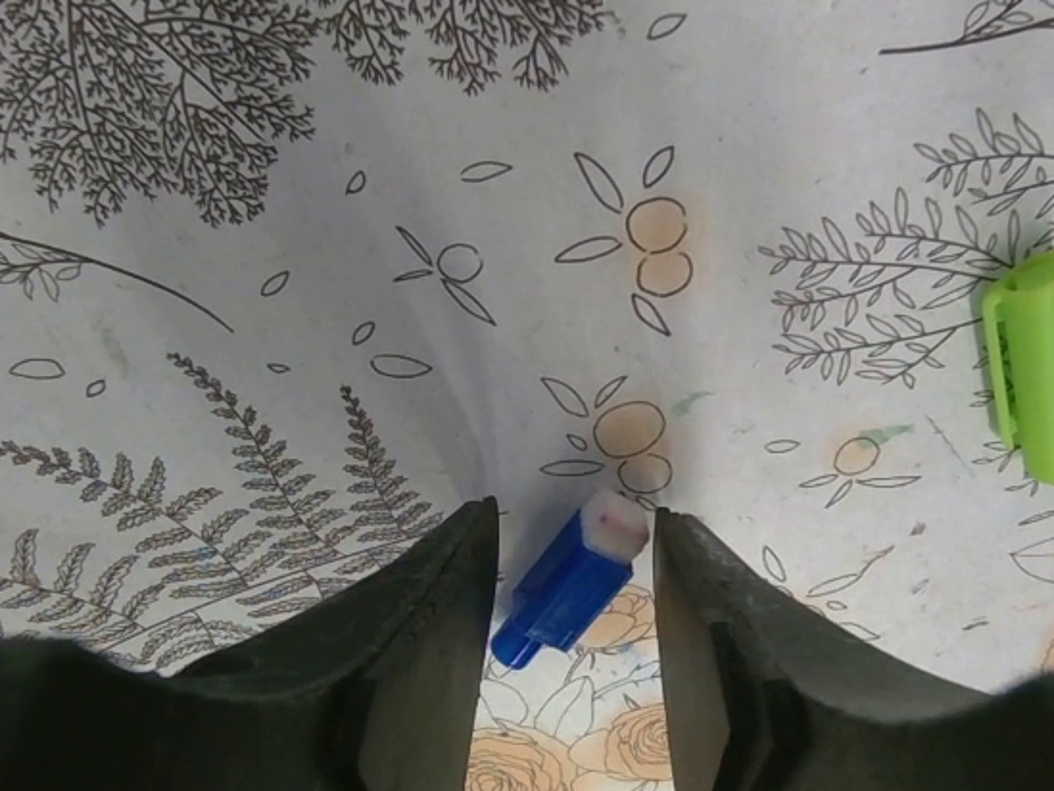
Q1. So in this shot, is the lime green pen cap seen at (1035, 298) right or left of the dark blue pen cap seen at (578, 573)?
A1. right

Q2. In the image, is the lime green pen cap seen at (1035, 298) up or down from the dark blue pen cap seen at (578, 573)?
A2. up

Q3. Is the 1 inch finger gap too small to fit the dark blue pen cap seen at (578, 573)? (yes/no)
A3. no

